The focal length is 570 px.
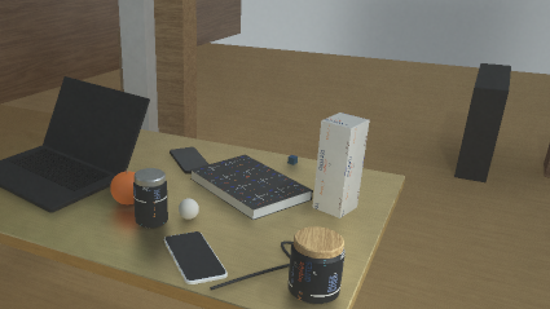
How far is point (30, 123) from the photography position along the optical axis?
1.652m

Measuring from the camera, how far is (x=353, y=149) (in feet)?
3.861

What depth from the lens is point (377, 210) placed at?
49.77 inches

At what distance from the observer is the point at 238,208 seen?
122.3cm

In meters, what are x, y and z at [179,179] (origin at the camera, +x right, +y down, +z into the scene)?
(-0.227, 0.059, 1.350)

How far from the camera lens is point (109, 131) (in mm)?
1365

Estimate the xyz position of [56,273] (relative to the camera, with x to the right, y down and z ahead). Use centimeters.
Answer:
(-87.6, 48.1, 217.5)

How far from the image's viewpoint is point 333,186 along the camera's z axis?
1206 mm

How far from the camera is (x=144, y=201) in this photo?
3.605 feet

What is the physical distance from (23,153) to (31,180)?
17.8 centimetres

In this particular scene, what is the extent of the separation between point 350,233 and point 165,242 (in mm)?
367

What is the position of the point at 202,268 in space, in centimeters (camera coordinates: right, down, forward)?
(-12.7, 20.3, 100.0)

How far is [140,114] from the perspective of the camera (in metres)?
1.329

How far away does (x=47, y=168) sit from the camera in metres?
1.333
